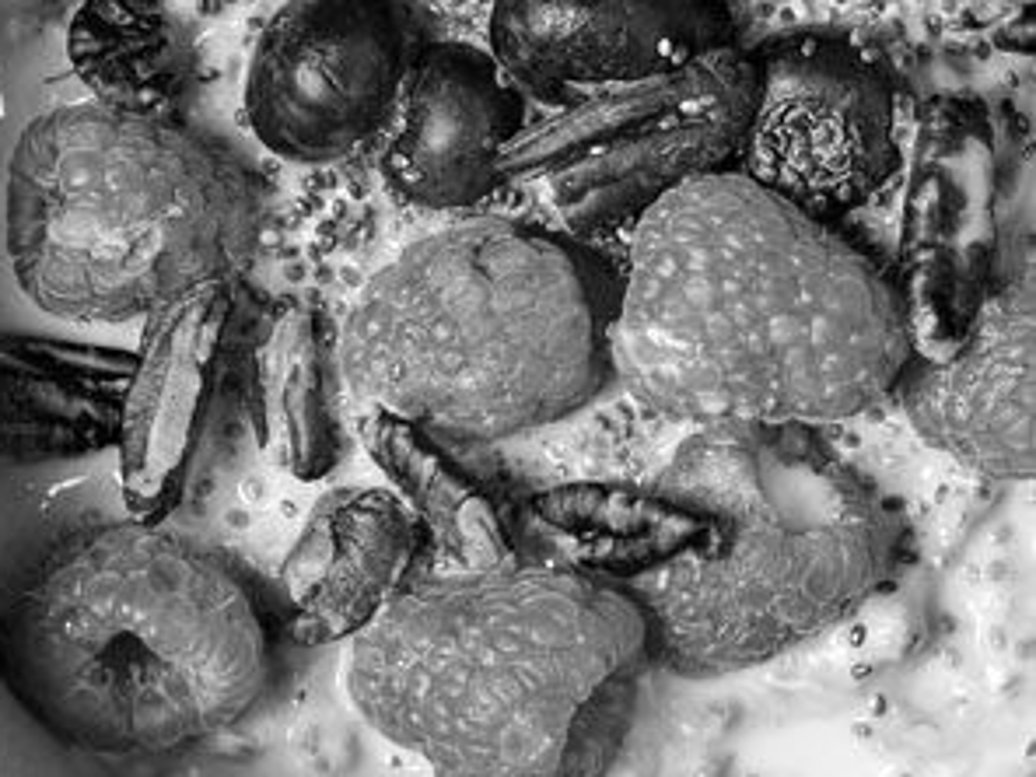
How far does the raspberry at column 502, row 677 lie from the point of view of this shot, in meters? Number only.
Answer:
0.373
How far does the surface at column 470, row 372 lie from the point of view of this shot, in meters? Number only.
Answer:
0.380
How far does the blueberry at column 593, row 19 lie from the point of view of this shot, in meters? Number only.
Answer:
0.380
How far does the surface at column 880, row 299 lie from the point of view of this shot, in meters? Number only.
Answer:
0.377
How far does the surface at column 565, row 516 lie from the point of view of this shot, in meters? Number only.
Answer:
0.387
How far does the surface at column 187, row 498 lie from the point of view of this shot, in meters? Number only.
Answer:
0.396
